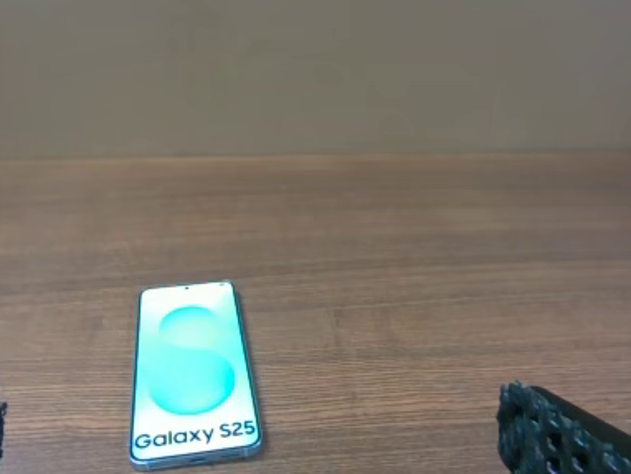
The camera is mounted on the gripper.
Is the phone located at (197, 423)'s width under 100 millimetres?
Yes.

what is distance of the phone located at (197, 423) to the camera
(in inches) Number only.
11.3

